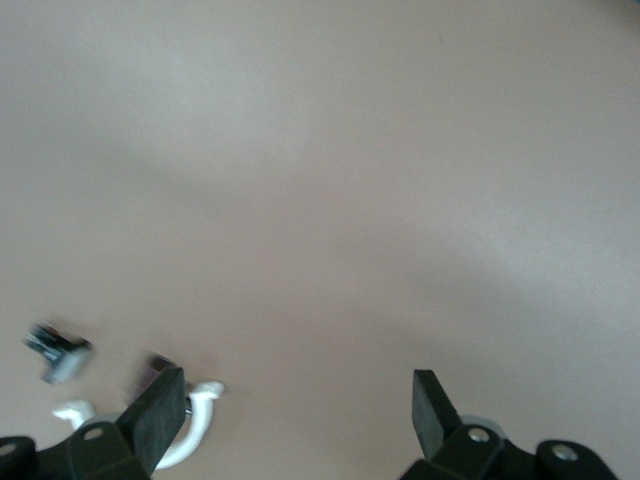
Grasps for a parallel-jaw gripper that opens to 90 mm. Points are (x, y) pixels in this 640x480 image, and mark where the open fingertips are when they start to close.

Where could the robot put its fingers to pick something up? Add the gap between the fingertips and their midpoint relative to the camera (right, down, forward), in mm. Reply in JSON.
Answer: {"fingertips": [[20, 340], [88, 365]], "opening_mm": 85, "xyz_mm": [-322, 130, 460]}

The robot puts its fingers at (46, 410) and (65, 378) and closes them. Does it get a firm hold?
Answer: No

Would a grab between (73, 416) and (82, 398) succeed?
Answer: Yes

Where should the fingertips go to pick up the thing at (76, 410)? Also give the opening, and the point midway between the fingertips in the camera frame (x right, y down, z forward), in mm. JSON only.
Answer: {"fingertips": [[53, 402], [100, 415]], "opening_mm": 60, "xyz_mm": [-304, 204, 475]}

